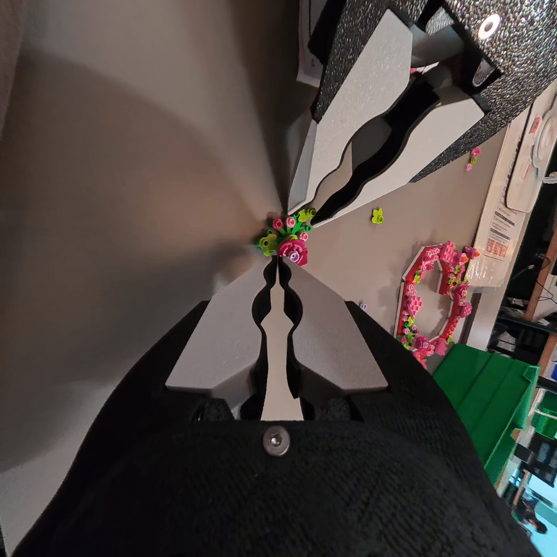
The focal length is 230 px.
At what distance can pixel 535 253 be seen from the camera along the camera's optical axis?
125.7 cm

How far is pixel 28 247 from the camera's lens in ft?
0.336

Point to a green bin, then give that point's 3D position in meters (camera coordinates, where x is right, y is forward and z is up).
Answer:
(488,399), at (0.302, 0.336, -0.174)

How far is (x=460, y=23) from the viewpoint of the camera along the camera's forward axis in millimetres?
82

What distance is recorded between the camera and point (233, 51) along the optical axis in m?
0.126

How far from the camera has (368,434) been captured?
0.051 meters

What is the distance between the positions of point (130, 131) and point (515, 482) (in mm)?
6815

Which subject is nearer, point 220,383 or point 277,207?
point 220,383

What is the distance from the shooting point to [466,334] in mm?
447

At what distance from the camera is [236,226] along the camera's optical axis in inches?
5.95

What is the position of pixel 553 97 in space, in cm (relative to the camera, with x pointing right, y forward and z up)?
(43.9, 37.3, 28.9)

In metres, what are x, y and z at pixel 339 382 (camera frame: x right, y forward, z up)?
(0.017, 0.066, -0.029)

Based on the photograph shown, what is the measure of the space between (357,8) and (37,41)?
4.72 inches

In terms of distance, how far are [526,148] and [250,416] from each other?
544 mm

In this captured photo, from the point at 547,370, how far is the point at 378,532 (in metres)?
1.880

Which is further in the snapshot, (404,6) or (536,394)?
(536,394)

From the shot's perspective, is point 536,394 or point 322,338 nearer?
point 322,338

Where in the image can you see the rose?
(292, 252)

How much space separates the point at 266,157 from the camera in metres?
0.150
